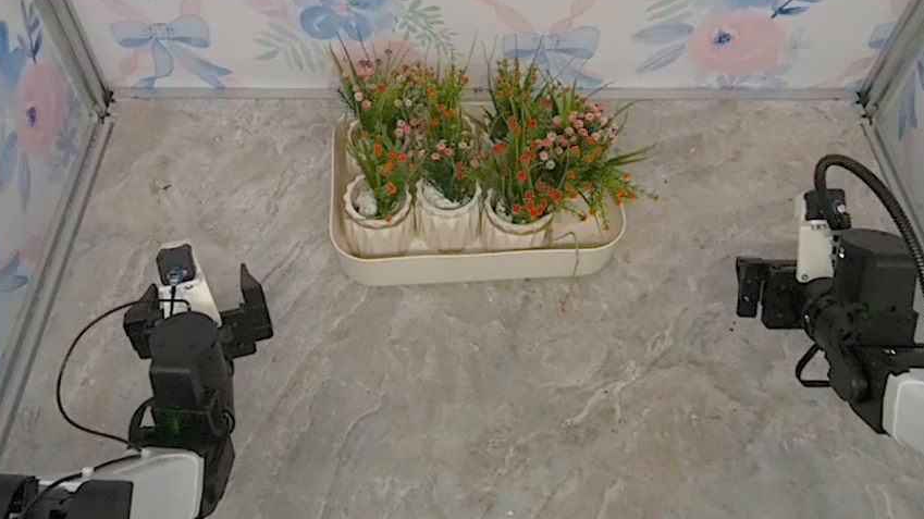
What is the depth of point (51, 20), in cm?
111.9
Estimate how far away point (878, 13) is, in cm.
115.6
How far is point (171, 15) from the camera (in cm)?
116.0
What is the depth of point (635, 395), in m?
0.94
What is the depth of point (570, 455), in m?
0.89
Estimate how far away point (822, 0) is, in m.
1.14
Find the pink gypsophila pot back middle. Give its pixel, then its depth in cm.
(451, 193), 103.1 cm
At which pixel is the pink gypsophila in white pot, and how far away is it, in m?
(377, 91), 1.001 m
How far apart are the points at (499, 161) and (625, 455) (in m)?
0.35
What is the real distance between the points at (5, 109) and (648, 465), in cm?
88.6
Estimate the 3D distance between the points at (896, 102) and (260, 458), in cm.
104.1
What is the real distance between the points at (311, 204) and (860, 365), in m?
0.69
